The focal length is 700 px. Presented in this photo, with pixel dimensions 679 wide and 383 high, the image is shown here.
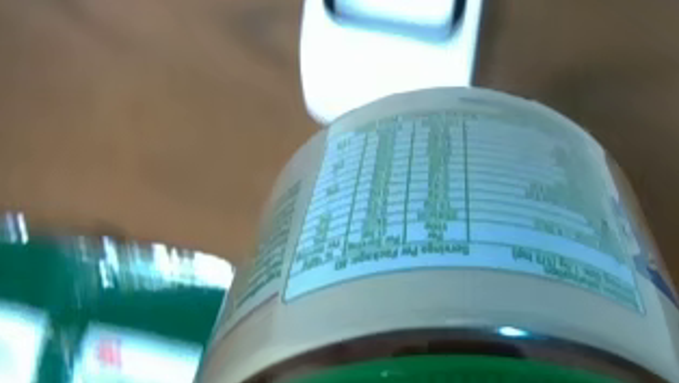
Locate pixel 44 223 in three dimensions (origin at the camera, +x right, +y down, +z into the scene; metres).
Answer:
(-0.158, 0.019, 0.407)

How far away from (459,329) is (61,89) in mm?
409

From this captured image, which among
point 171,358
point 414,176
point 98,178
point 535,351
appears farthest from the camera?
point 98,178

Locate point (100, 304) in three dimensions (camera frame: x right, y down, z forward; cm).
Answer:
(-12.2, 5.9, 38.1)

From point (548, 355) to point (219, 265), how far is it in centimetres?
34.2

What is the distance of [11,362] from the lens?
37.3 centimetres

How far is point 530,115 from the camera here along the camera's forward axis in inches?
4.11

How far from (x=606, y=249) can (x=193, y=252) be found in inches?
13.28

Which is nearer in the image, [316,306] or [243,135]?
[316,306]

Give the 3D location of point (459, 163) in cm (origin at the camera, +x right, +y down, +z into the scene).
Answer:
(1.6, -0.4, 9.0)

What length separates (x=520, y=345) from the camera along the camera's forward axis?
64 millimetres

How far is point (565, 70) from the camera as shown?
0.42 m

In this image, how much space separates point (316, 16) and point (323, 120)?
0.231 ft

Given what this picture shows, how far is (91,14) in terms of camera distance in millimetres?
447

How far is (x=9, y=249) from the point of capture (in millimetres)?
399

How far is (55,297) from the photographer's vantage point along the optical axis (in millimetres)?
385

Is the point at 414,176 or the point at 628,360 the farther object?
the point at 414,176

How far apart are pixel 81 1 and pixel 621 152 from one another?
33.4 centimetres

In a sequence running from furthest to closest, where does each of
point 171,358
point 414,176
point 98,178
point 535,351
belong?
point 98,178, point 171,358, point 414,176, point 535,351

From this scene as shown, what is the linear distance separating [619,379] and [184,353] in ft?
1.08

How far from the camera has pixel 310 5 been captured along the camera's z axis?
0.36 metres

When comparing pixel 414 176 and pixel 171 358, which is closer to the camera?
pixel 414 176

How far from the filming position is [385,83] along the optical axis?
0.37 meters
